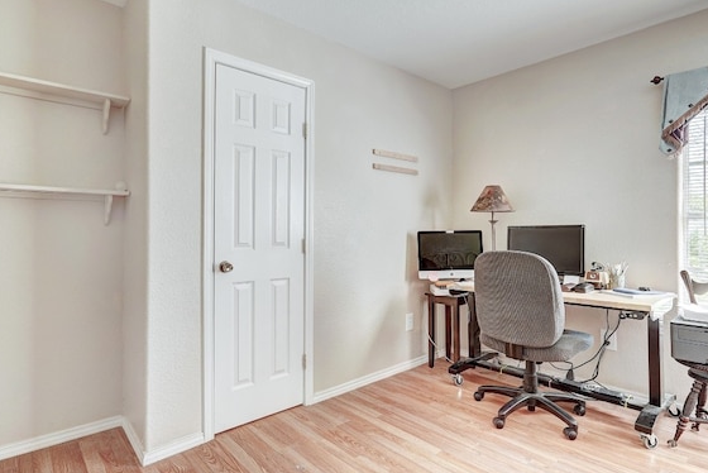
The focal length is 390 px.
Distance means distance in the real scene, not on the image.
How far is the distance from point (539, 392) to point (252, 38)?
9.12 ft

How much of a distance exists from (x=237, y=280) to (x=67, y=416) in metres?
1.16

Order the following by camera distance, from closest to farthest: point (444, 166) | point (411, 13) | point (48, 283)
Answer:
point (48, 283) → point (411, 13) → point (444, 166)

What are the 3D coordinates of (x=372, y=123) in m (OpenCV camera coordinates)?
(0.13, -0.87, 3.01)

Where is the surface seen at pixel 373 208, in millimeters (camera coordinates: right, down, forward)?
(144, -219, 3021)

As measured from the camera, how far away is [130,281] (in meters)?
2.09

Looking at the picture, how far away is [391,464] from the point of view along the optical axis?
6.30 ft

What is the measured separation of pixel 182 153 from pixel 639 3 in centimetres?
274

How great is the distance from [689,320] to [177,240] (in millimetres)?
2704

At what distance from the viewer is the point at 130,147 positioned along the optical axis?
211 cm

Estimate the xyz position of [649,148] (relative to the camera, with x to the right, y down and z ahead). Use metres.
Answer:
(1.92, -0.58, 2.66)

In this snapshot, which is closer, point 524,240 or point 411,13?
point 411,13

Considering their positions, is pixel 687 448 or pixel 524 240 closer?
pixel 687 448

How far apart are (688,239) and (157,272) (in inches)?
124

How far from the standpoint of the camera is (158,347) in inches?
75.4

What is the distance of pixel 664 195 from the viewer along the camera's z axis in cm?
260

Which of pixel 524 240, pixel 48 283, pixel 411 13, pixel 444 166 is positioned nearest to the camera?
pixel 48 283

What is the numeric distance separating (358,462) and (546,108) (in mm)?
2850

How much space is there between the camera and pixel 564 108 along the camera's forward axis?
305 cm

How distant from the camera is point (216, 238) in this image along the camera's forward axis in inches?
84.5

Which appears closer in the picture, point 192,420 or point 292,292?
point 192,420

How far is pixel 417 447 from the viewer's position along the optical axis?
2084 mm

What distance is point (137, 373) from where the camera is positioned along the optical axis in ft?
6.54
